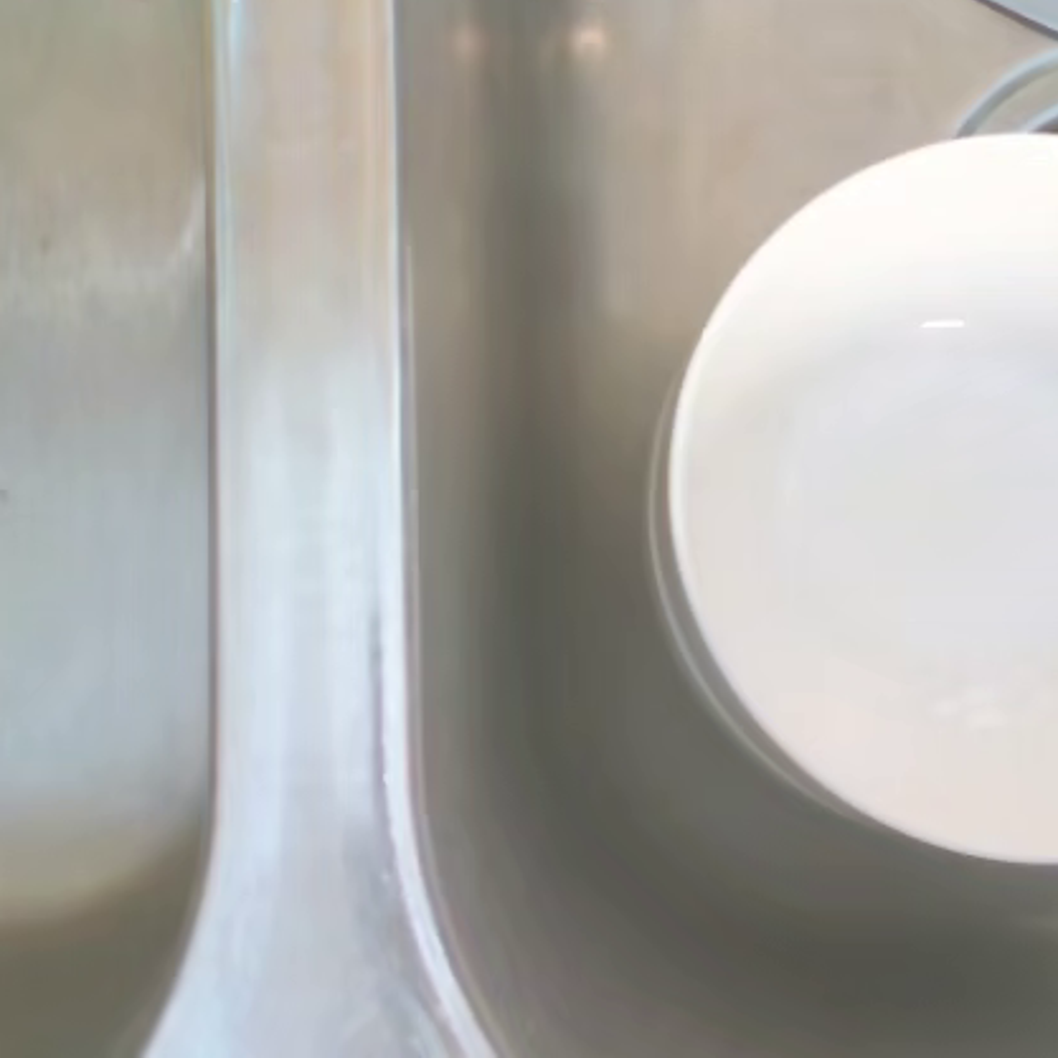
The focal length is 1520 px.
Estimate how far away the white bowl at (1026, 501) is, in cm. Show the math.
True size ≈ 15.0 cm
Edge pixels: (1027, 135), (1027, 861)
Apparent size = 861 - 135 = 726 px
Depth = focal length × true size / apparent size = 1520 × 15.0 / 726 = 31.4 cm
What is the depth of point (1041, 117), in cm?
42.3
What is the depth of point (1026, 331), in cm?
33.1
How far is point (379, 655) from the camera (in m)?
0.220
